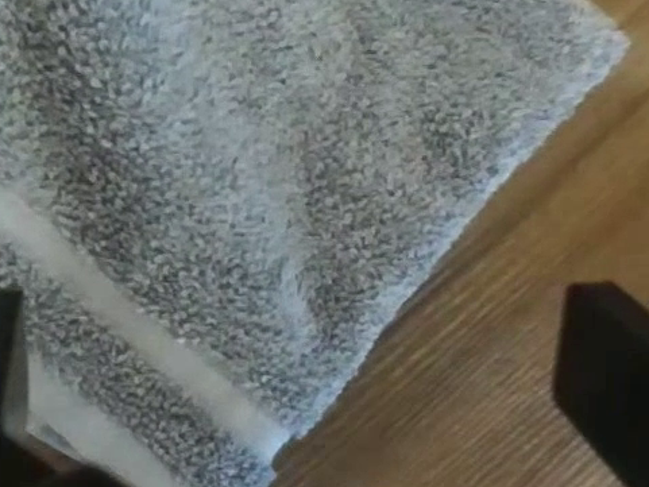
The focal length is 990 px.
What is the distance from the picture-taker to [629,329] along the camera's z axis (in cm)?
15.2

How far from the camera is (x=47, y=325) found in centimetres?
25.7

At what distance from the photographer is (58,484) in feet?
0.305

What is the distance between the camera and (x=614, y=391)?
15.5 centimetres

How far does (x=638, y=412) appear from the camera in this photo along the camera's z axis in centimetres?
14.9
